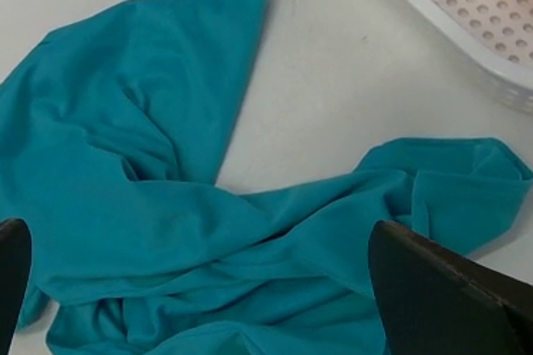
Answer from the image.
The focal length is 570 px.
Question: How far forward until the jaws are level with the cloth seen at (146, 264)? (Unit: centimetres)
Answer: 11.0 centimetres or so.

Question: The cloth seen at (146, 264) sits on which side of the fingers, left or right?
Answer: Pretty sure it's left.

